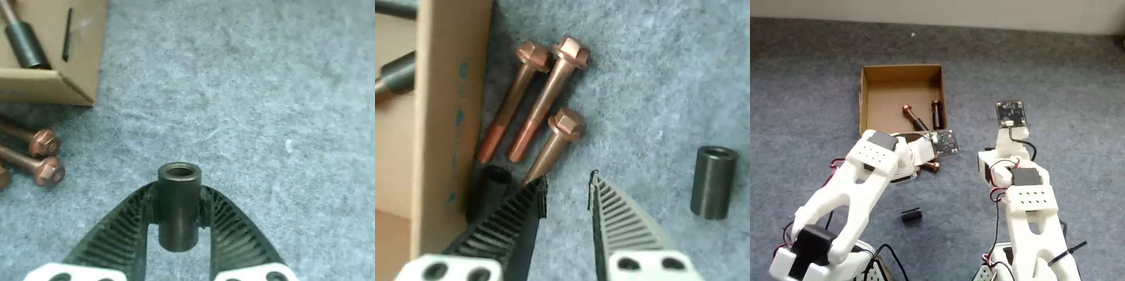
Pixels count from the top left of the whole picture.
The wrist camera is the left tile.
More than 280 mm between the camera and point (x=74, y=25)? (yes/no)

no

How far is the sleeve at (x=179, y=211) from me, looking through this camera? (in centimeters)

10.4 cm

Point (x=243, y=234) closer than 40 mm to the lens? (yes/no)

no

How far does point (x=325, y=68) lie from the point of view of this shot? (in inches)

7.5 in

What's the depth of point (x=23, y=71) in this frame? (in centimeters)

13.6 cm

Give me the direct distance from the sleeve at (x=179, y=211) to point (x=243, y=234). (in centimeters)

2.6 cm

